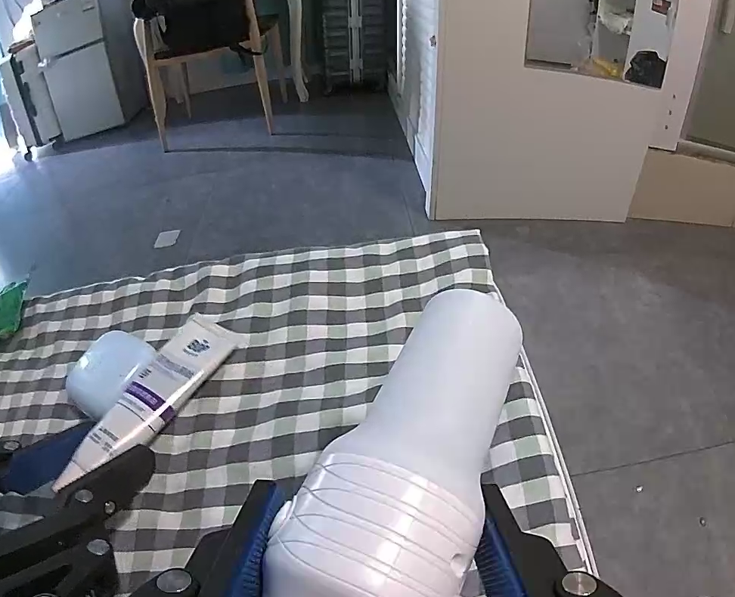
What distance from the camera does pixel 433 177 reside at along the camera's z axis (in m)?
1.15

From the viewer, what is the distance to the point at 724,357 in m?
0.87

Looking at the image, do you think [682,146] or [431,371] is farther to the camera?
[682,146]

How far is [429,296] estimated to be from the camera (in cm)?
24.7

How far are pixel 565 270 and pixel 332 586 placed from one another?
1130 mm

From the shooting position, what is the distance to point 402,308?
244 millimetres

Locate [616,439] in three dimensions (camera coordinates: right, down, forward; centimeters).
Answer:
(45.5, 24.2, 73.5)

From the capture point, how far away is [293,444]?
18.5cm

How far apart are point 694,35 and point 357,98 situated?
1.47 meters

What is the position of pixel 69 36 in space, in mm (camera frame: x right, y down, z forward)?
(-1427, -1350, 1674)

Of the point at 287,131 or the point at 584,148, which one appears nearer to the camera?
the point at 584,148

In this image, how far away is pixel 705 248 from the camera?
1.19 meters

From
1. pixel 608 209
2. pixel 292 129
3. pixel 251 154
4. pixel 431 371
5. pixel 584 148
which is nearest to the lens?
pixel 431 371

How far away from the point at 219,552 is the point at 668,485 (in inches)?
33.52

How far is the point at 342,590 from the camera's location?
7.1 centimetres

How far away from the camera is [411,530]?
0.260ft

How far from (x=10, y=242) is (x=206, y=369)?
176.4cm

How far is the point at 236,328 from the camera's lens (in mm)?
237

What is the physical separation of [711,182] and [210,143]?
1.81 metres

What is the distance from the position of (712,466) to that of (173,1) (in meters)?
1.94

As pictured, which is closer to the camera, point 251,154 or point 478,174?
point 478,174

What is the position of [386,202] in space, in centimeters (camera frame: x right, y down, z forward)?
(5.4, -27.7, 131.8)

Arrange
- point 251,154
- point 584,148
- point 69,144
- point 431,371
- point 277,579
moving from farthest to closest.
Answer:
point 69,144 → point 251,154 → point 584,148 → point 431,371 → point 277,579
